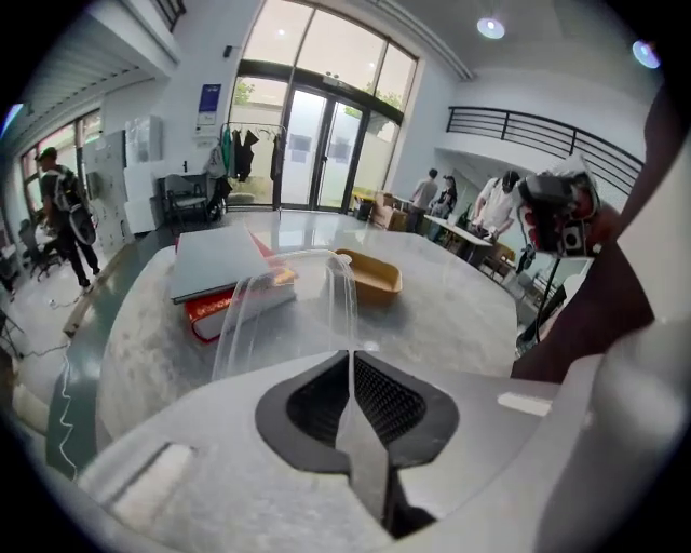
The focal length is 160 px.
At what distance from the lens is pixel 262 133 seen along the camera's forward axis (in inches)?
80.82

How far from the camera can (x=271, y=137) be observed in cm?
216.3

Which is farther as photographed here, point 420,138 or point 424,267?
point 420,138

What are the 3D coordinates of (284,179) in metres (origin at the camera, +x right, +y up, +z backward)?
(-1.205, 1.767, -2.759)

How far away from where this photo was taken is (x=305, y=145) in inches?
99.73

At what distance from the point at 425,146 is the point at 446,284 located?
4.57m

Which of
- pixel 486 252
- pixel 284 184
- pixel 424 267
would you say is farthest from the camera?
pixel 284 184

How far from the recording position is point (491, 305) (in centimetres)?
45.2

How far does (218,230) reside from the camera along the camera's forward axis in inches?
11.84

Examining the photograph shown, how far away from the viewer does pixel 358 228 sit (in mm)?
3175

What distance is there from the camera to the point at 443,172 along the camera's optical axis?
13.045 ft

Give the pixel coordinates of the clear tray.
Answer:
(284, 302)

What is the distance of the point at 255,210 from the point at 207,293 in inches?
127.71

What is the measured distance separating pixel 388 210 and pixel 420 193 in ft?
2.73

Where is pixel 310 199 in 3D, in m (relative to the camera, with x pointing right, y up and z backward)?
(-0.780, 1.534, -3.213)

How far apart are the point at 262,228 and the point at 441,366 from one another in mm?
2550

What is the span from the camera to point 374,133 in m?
2.92

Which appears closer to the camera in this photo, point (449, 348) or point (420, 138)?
point (449, 348)
